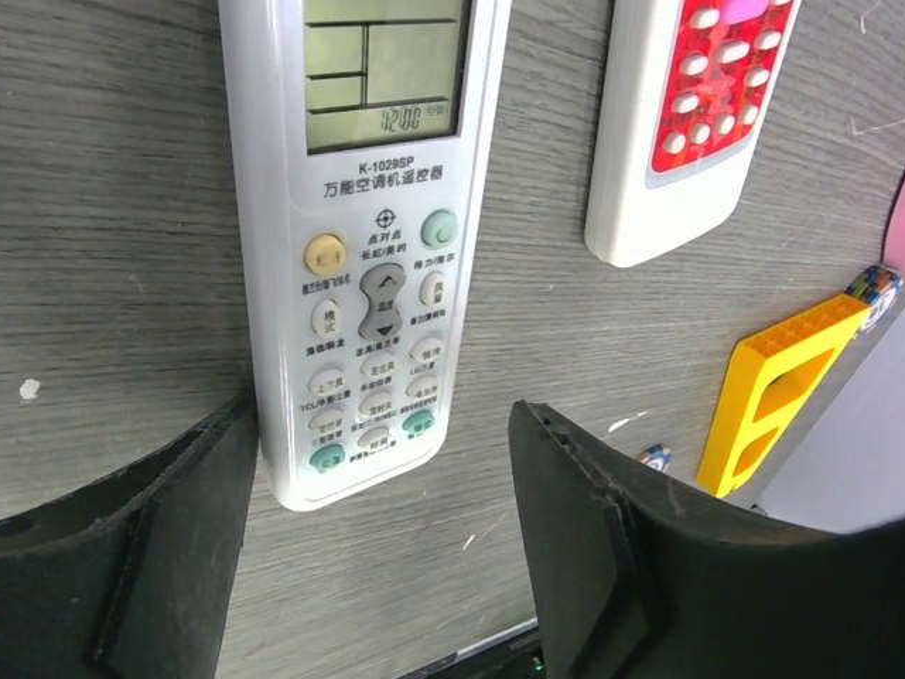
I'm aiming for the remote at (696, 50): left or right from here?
Right

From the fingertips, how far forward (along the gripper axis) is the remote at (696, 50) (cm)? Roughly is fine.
6cm

